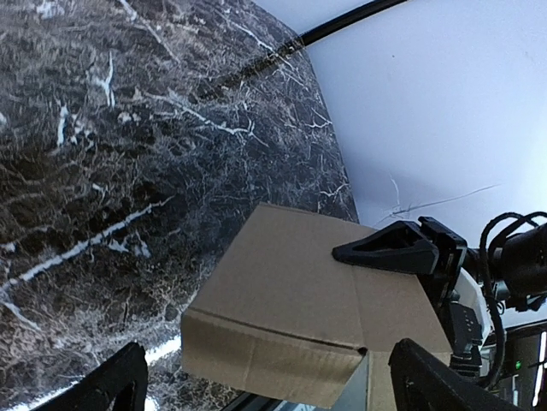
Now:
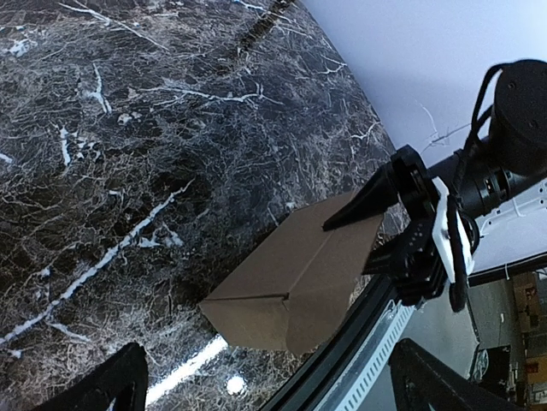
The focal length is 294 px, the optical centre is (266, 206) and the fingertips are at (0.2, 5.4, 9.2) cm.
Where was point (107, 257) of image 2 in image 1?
[75, 249]
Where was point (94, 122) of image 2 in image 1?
[95, 111]
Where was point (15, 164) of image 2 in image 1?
[8, 126]
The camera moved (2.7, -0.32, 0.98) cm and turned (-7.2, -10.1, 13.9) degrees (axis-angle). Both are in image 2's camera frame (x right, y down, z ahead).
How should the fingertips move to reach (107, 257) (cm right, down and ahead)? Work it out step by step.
Same point in image 1: (75, 249)
Lens distortion: too large to triangulate
Depth by eye ≈ 22.1 cm
Right of the camera ≈ -13.4 cm
Down from the camera ≈ 4.3 cm
Offset = (right, down, depth) - fingertips = (-13.4, 4.3, 22.1) - (0.2, 5.4, 9.2) = (-13.6, -1.1, 12.9) cm
Would the fingertips close on that exact spot? no
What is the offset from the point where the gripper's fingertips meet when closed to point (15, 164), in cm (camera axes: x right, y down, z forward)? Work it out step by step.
Same point in image 1: (8, 126)
Lens distortion: significant, but it mostly cancels in the depth
With the camera's turn undone = (8, 126) rotated by (7.2, 10.1, -13.9) degrees = (69, 151)
Shift in x = 69 - 15 = 54 px
Pixels from centre = 69 - 266 = -197 px
Depth = (focal length × move right - pixels from centre × move ahead) / shift = (294 × 2.7 - (-197) × 0.98) / 54 = (793.8 - (-193.06)) / 54 = 986.86 / 54 = 18.3 cm
Right of the camera ≈ -21.1 cm
Down from the camera ≈ -3.5 cm
Offset = (right, down, depth) - fingertips = (-21.1, -3.5, 18.3) - (0.2, 5.4, 9.2) = (-21.3, -8.9, 9.1) cm
Would the fingertips close on that exact spot? no
